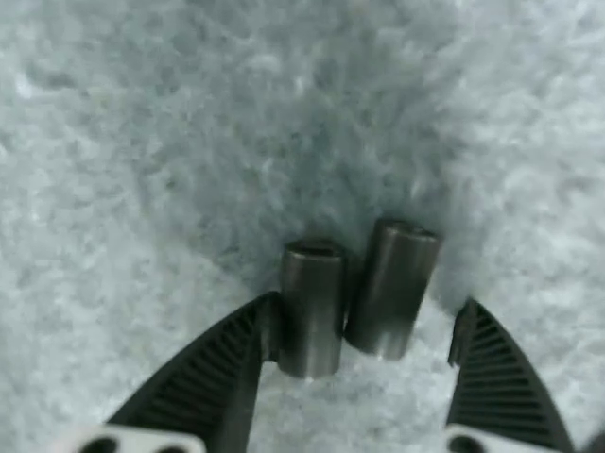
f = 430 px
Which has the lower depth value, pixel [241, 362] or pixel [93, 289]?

pixel [241, 362]

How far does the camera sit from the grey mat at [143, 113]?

approx. 0.114 meters

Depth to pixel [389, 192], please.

approx. 0.116 meters

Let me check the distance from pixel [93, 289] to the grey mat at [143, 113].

approx. 0.053 meters

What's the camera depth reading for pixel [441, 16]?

approx. 0.107 meters

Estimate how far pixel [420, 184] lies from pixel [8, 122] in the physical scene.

approx. 0.113 meters

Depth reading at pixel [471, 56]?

approx. 0.108 meters

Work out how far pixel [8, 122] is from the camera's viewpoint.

approx. 0.115 meters

